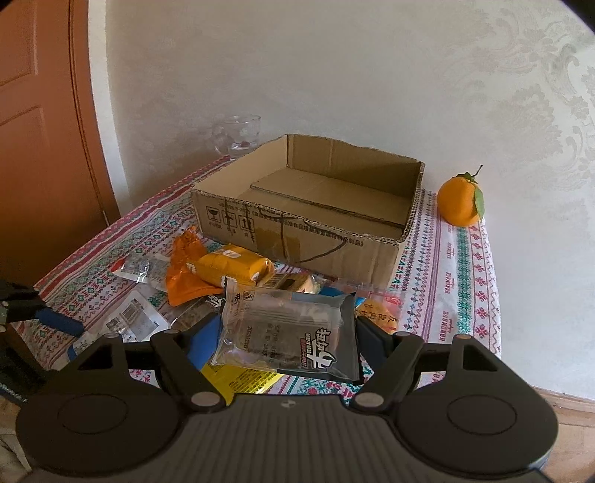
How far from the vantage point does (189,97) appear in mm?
591

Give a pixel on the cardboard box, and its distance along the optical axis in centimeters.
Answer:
[308,223], 25.9 centimeters

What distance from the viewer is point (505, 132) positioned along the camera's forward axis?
33.0cm

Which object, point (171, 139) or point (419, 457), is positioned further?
point (171, 139)

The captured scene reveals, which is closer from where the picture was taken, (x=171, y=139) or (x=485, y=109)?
(x=485, y=109)

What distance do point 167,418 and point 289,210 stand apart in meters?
0.349

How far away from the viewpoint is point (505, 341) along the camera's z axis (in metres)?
0.540

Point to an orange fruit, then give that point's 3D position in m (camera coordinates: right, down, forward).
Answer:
[461,200], at (0.268, -0.084, 0.360)

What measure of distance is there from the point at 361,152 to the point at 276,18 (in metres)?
0.326

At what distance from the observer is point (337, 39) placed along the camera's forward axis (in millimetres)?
379

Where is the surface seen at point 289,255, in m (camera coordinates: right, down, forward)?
(0.003, 0.001, 0.299)

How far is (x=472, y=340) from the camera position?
0.075 meters

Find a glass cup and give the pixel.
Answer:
[237, 135]

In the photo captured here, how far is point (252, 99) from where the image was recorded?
52.6cm

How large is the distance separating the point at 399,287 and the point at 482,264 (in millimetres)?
151

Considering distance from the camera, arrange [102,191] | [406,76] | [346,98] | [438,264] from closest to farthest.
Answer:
[438,264] < [406,76] < [346,98] < [102,191]

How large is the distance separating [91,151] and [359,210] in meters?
0.898

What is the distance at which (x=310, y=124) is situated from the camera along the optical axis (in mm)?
506

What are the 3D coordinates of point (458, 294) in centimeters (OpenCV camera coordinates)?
(20.2, 4.7, 28.0)

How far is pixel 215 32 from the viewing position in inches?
17.85
